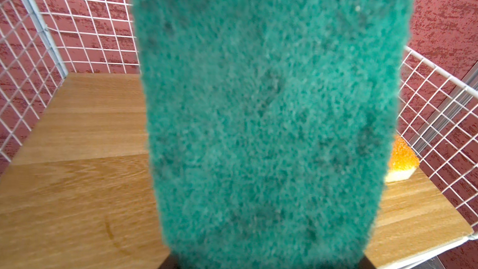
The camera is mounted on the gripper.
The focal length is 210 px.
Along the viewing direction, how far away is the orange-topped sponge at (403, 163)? ~15.7 cm
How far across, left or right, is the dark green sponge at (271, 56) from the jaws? Right: 0.2 cm
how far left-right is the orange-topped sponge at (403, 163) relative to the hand Right: 10.5 cm
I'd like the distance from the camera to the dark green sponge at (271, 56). ~5.0 cm
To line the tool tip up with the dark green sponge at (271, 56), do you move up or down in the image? Up
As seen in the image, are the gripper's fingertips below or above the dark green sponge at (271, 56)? Below
